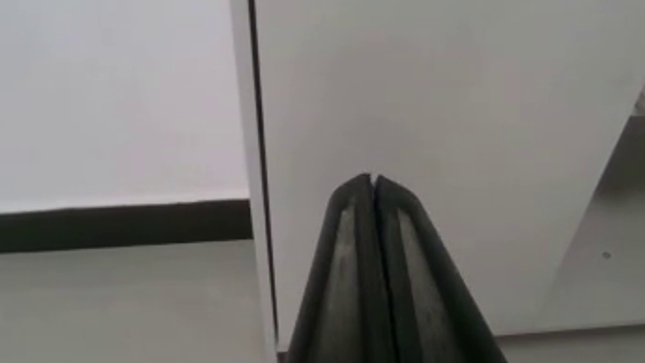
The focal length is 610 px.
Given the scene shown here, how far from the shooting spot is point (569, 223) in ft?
1.631

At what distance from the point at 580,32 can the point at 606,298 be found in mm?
379

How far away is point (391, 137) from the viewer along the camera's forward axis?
1.358 feet

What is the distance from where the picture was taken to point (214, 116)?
0.726 metres

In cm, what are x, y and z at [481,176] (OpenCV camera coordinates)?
(11.6, -0.3, 44.9)

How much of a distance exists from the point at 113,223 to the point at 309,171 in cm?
46.9

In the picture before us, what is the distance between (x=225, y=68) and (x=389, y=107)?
32.8 cm

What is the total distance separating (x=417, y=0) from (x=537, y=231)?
0.241 meters

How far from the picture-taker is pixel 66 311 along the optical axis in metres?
0.770

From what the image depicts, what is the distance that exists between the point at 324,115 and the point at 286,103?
0.085 ft

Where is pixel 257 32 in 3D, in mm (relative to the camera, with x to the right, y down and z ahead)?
(-38, -84, 350)

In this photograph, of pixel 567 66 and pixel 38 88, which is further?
pixel 38 88

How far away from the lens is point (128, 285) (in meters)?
0.796

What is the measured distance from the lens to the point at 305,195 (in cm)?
44.0

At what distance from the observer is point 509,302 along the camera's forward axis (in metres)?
0.569

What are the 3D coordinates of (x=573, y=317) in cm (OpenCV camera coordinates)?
(26.2, 14.2, 63.1)

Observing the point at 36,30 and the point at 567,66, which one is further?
the point at 36,30

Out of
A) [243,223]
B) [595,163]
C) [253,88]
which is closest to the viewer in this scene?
[253,88]

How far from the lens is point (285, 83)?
375mm

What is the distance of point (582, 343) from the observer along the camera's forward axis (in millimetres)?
746

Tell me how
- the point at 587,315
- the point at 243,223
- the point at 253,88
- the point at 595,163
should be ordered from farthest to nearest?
the point at 243,223, the point at 587,315, the point at 595,163, the point at 253,88

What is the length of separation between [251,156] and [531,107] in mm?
190

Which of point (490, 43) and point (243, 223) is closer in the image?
point (490, 43)
